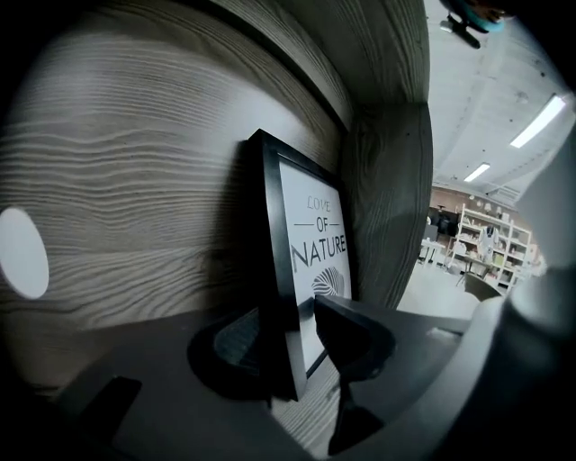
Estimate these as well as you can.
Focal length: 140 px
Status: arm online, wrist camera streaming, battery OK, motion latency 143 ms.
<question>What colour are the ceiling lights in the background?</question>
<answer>White</answer>
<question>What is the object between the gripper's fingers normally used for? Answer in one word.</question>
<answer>Decoration</answer>
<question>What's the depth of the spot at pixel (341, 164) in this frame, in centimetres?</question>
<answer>19.4 centimeters</answer>
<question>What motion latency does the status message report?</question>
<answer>143 ms</answer>
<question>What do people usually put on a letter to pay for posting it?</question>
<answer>A postage stamp</answer>
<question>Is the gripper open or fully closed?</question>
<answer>Open</answer>
